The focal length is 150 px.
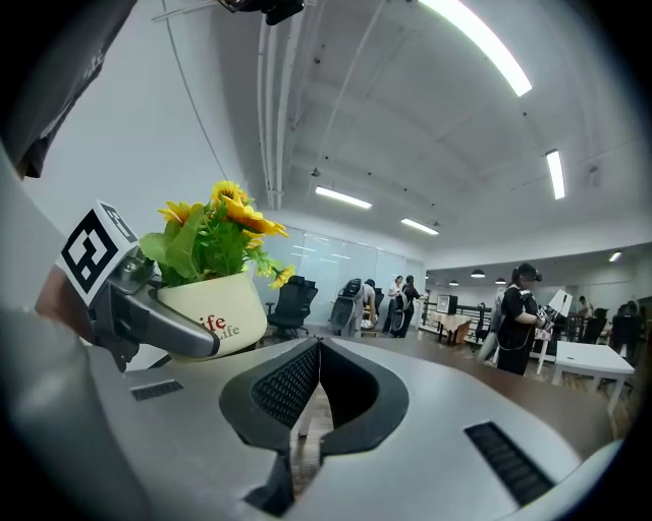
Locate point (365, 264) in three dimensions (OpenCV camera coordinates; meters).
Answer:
(1.230, 0.087, 4.563)

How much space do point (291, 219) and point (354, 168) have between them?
6.736 feet

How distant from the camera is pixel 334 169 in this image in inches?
130.52

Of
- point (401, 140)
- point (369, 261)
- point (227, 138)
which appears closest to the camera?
point (227, 138)

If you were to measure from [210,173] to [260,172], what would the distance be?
82.84 inches

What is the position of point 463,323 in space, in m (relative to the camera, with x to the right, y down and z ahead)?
(3.259, 1.459, 2.756)

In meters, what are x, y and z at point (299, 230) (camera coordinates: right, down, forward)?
(-0.686, -0.829, 4.066)

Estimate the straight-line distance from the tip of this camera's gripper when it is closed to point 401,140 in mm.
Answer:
3492

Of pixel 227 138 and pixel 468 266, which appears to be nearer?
pixel 227 138

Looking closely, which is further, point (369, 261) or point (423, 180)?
point (369, 261)

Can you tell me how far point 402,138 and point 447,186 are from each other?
6.041 feet

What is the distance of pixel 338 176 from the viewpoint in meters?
3.437

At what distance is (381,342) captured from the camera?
962 millimetres

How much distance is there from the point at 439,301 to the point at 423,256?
2.179 metres

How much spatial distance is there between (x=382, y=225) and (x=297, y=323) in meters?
3.950

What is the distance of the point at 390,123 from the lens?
199.2 cm

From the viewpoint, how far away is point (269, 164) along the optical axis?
2.165 metres

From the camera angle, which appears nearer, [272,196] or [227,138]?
[227,138]

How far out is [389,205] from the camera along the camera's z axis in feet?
14.067

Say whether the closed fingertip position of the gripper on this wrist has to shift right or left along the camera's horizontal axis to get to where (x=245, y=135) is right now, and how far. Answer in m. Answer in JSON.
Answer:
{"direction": "left", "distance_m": 1.177}

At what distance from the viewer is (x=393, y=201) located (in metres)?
4.085

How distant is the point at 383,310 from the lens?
4.504 m

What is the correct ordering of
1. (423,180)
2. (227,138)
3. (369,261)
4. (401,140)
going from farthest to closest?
(369,261), (423,180), (401,140), (227,138)

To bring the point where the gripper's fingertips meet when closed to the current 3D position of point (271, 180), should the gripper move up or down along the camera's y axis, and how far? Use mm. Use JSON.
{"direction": "up", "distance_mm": 1541}

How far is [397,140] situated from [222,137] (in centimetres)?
287.1

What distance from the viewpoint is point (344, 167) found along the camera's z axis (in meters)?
3.372

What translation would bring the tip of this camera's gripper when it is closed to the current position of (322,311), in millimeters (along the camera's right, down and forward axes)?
(-49, 1336, 3986)
